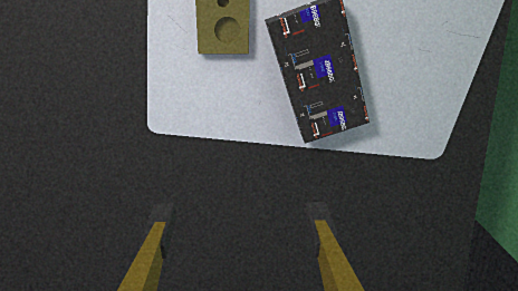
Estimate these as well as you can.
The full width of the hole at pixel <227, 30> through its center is 3 cm.
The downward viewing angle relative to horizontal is 63°.
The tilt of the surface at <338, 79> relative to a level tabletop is 0°.
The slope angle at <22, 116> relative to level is 0°.
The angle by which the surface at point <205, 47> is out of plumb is 89°.
